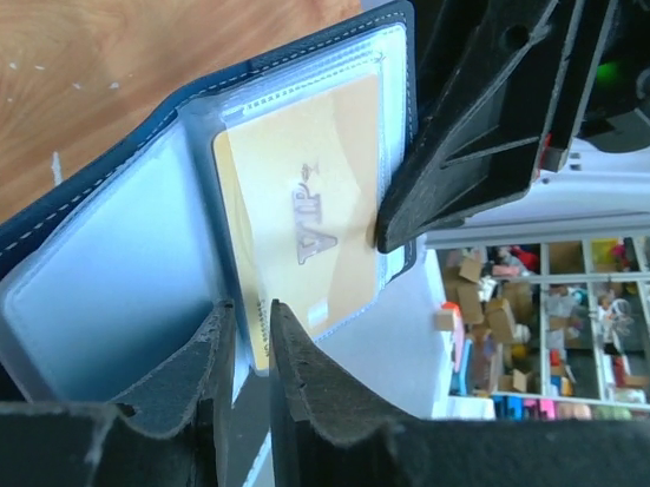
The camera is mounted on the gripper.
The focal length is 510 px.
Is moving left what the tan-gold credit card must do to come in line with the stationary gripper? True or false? true
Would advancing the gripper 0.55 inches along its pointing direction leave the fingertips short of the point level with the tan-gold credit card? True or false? true
